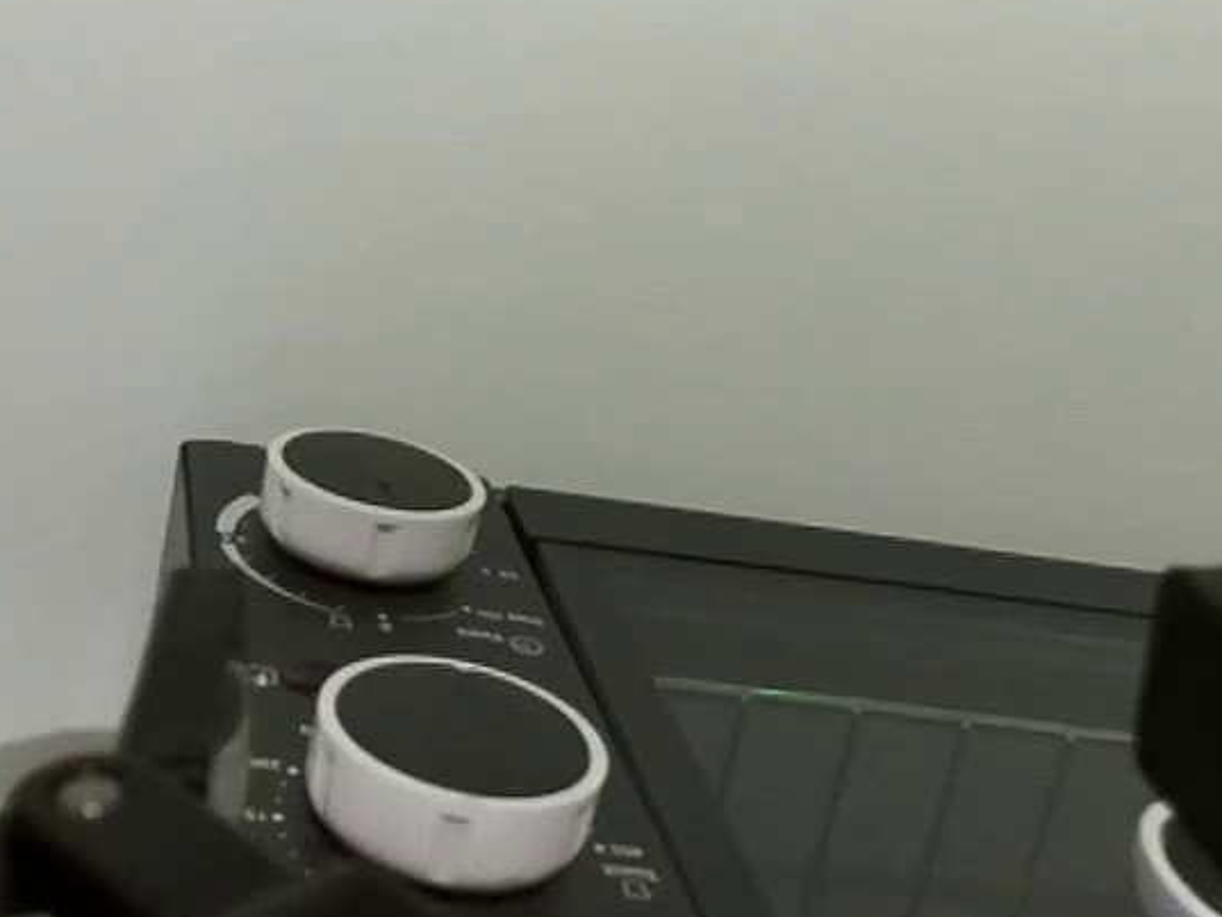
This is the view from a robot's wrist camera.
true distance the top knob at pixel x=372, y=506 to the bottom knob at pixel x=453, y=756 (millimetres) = 76
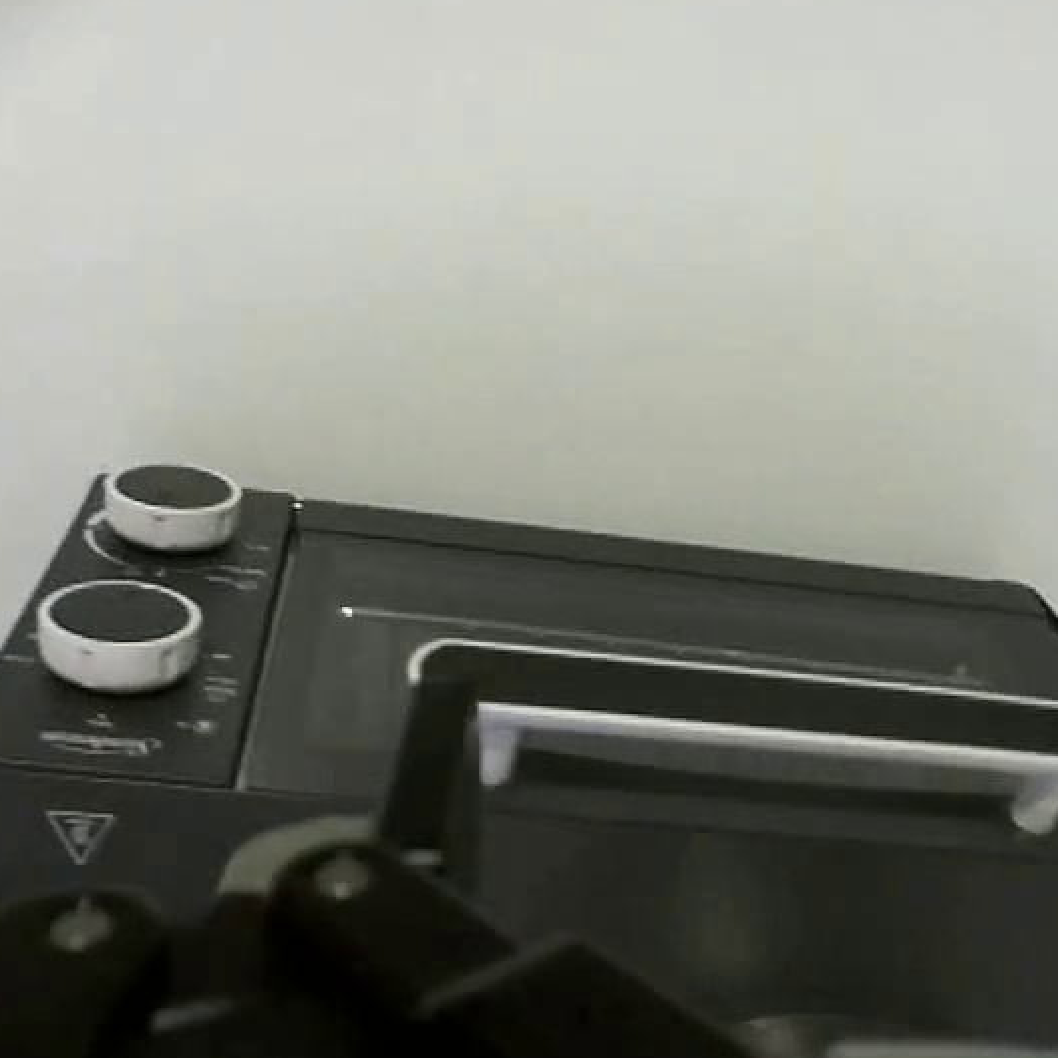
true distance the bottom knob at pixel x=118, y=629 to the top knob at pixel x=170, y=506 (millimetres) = 78
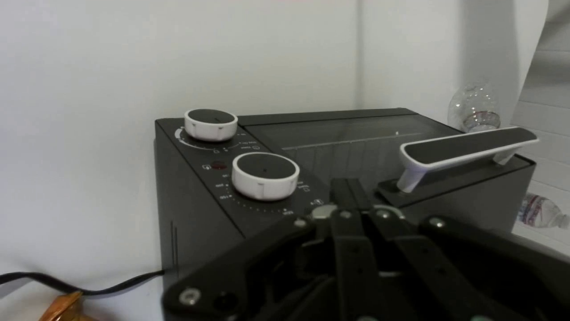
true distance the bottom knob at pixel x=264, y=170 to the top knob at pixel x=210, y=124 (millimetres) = 74
